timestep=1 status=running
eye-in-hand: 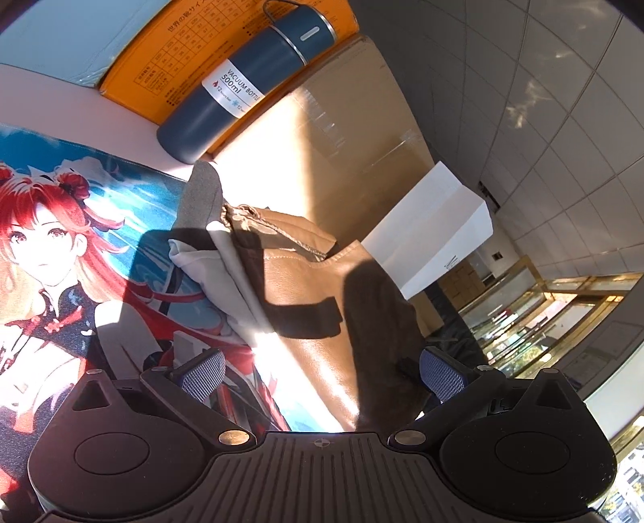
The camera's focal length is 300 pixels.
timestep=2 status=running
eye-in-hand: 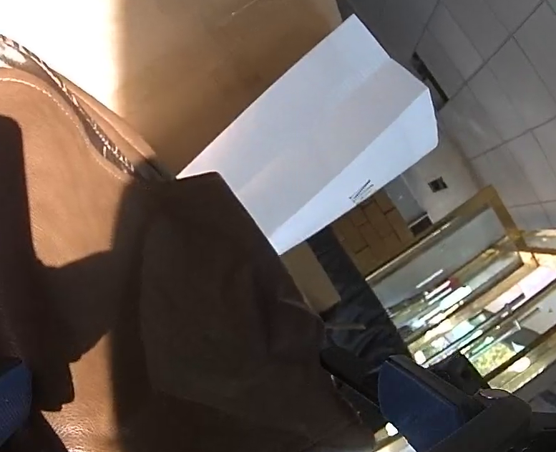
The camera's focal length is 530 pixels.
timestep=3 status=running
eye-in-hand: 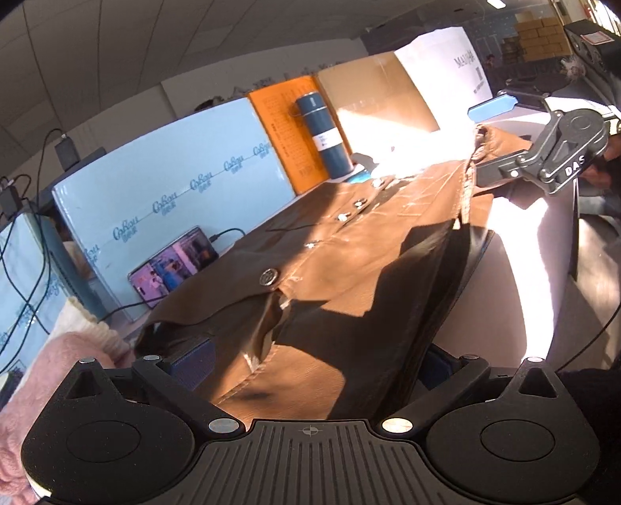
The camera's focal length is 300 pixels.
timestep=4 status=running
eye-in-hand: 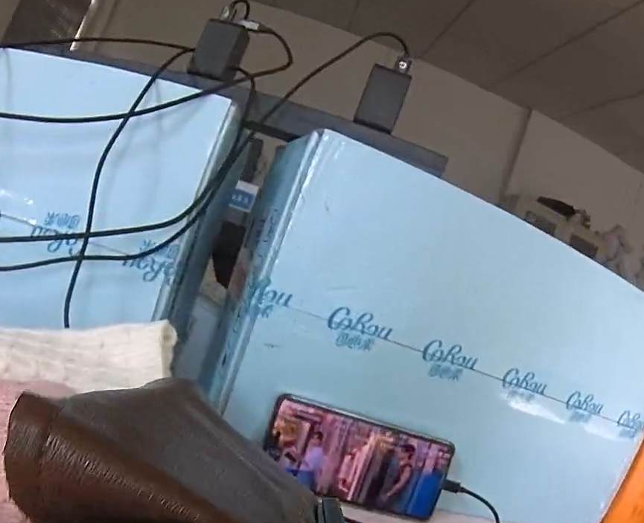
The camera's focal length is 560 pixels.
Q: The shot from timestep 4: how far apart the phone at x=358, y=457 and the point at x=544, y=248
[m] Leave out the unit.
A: 0.243
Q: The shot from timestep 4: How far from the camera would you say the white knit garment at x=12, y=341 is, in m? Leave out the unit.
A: 0.291
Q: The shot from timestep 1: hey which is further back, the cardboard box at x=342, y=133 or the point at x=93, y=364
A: cardboard box at x=342, y=133
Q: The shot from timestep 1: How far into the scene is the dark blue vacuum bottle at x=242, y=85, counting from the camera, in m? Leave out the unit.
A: 0.251
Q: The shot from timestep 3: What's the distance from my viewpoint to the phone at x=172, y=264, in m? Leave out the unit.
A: 0.465
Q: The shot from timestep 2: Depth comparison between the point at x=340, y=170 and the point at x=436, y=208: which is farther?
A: point at x=436, y=208
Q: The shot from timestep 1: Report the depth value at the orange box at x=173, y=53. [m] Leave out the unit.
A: 0.219
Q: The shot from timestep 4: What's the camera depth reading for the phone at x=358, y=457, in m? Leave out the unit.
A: 0.421
